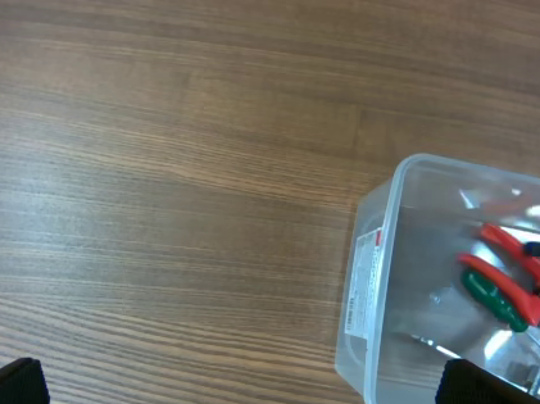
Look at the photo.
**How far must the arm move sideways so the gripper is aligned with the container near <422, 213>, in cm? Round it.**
right 16 cm

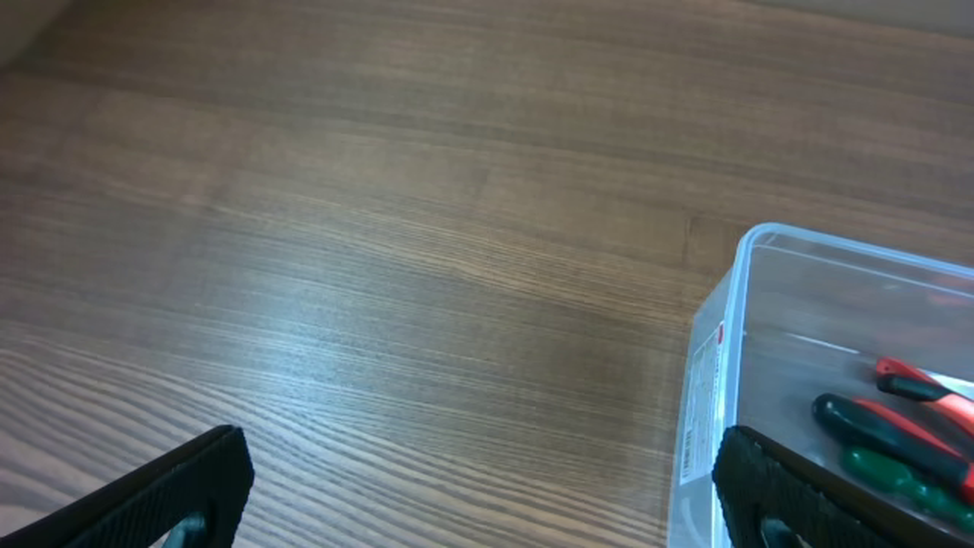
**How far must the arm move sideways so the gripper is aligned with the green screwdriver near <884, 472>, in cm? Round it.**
right 23 cm

